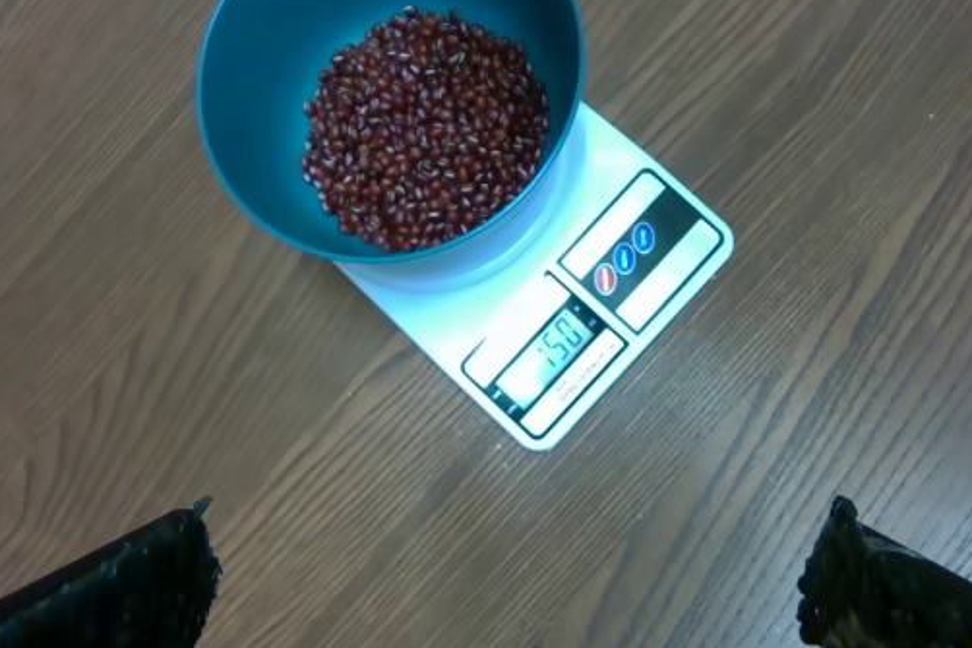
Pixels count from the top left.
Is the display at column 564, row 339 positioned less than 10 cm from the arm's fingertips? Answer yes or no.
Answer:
No.
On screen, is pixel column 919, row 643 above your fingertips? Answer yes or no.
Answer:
No.
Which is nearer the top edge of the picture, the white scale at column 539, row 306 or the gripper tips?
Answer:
The white scale at column 539, row 306.
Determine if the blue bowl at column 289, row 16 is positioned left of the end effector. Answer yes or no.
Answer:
Yes.
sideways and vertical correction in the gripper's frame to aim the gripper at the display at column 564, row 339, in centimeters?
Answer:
2.2 cm right, then 7.6 cm down.
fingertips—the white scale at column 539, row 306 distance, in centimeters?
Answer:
Roughly 23.0 cm.
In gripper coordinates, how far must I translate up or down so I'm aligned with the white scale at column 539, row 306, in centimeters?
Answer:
6.1 cm down.
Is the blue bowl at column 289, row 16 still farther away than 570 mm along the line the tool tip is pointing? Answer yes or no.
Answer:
No.
